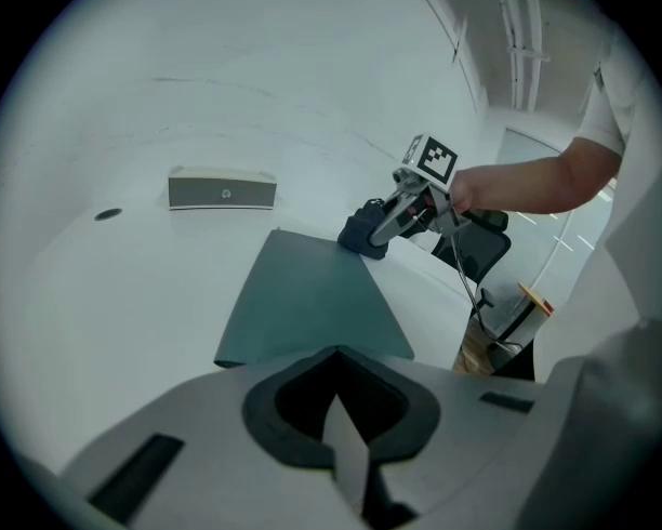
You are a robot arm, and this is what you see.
Question: Guess how far the white box near x=222, y=190 is from the lens. [inches] Tell me briefly.
Answer: 11.8 in, roughly.

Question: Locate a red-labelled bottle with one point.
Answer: I'd need a view that shows the red-labelled bottle, and this one doesn't.

Question: Check whether the point at x=219, y=257 lies at a greater depth than the point at x=343, y=177.
Answer: No

Question: How far back from the lens is the point at x=323, y=303? [inches] Tell me briefly.
Answer: Roughly 5.9 in.

